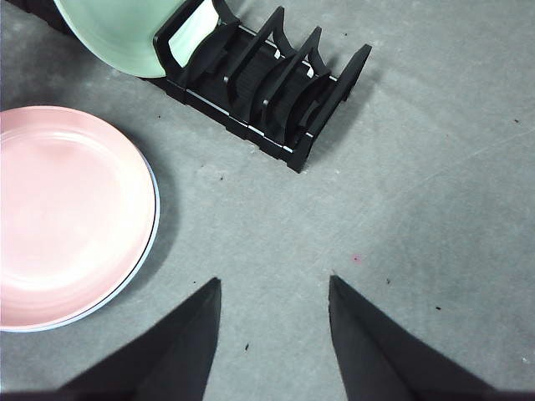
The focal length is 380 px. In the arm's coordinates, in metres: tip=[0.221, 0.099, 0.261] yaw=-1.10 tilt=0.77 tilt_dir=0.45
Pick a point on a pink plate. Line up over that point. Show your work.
Pink plate: pixel (68, 217)
Where the gripper would land: (264, 335)
Offset right in the image ~ -0.189 m
Offset up in the image ~ 0.102 m
Image right, in the arm's axes = (cos(yaw), sin(yaw)) = (cos(-1.10), sin(-1.10)) = (0.454, -0.891)
Image up, in the arm's axes = (-sin(yaw), cos(yaw)) = (0.891, 0.454)
Move = offset right * image right + offset up * image up = -0.189 * (0.454, -0.891) + 0.102 * (0.891, 0.454) = (0.005, 0.215) m
Goal = tip + move = (0.221, 0.099) + (0.005, 0.215) = (0.226, 0.314) m
Length of the move = sqrt(0.005**2 + 0.215**2) = 0.215 m
Lined up before moving (within 0.02 m)? 0.215 >= 0.02, so no
